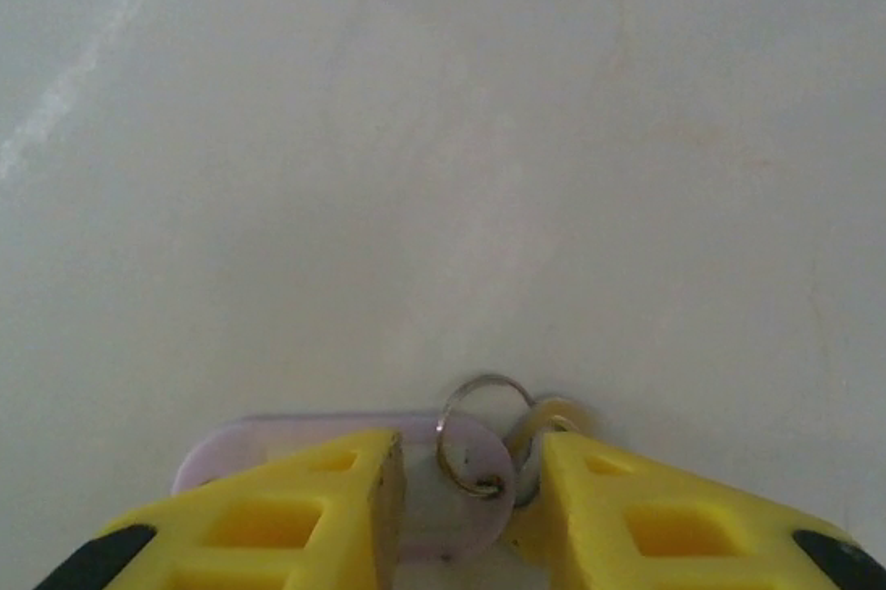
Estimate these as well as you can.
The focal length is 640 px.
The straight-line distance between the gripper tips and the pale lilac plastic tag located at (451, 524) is 11 millimetres.
